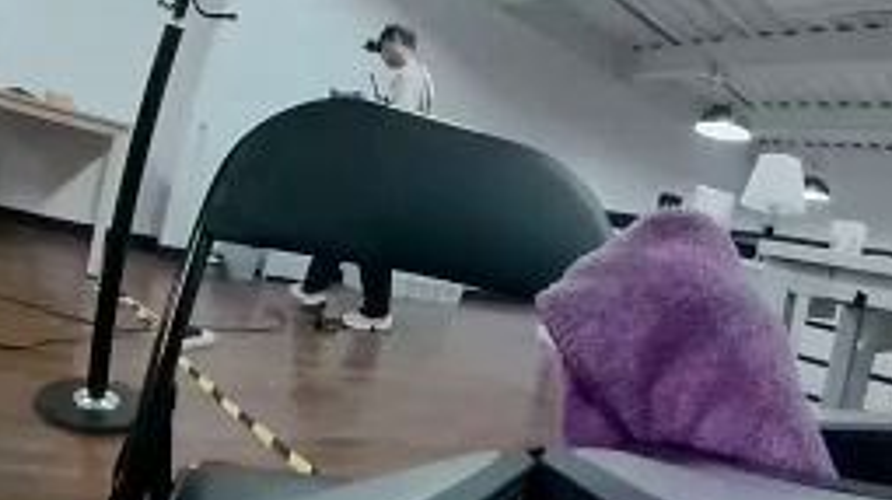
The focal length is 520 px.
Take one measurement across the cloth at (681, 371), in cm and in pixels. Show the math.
True size ≈ 6.1 cm
Opposite edges: (560, 415), (784, 334)
Apparent size = √((784 − 560)² + (415 − 334)²) = 238 px
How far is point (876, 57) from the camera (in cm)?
366.1
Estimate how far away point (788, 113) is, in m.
5.124
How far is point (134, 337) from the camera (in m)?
1.565
